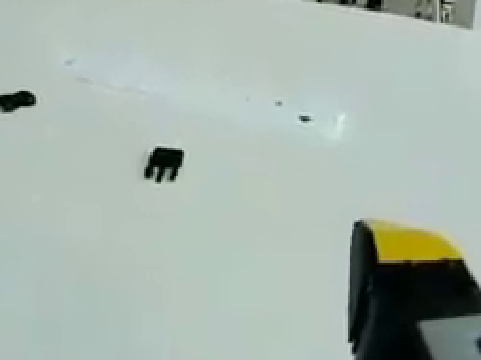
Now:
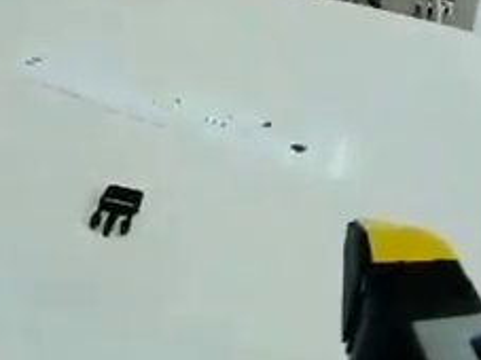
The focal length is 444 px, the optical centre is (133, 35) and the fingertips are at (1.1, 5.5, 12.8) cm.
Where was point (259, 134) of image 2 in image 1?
[272, 110]
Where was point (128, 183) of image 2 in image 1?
[171, 145]
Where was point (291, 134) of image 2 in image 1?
[299, 108]
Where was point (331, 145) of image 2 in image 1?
[334, 115]
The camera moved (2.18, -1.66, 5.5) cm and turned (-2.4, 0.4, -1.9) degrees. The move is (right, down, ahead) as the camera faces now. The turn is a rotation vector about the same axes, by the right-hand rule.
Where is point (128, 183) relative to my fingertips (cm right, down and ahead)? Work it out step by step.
Same point in image 1: (171, 145)
Lens distortion: small
With the camera's turn undone = (171, 145) rotated by (2.4, -0.4, 1.9) degrees = (164, 127)
Parallax in y = 127 − 183 = -56 px
Pixels from centre = 127 − 35 = 92 px
Depth = (focal length × move down − pixels from centre × move ahead) ÷ parallax = (444 × (-1.66) − 92 × 5.5) ÷ (-56) = (-737.04 − 506) ÷ (-56) = -1243.04 ÷ (-56) = 22.2 cm
Right of the camera ≈ -0.3 cm
Down from the camera ≈ 7.7 cm
Offset = (right, down, depth) − fingertips = (-0.3, 7.7, 22.2) − (1.1, 5.5, 12.8) = (-1.4, 2.2, 9.4) cm
Between the fingers? no
